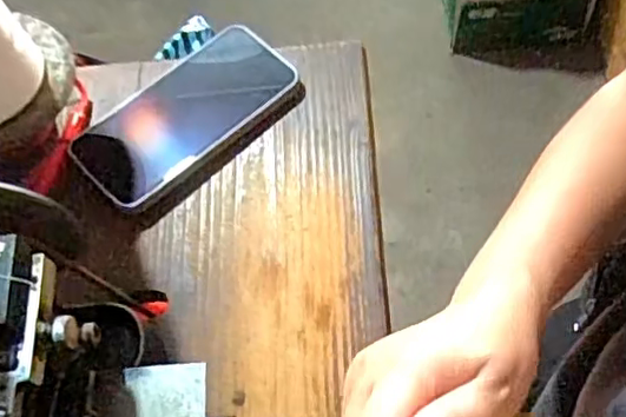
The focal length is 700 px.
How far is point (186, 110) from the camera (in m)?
0.464
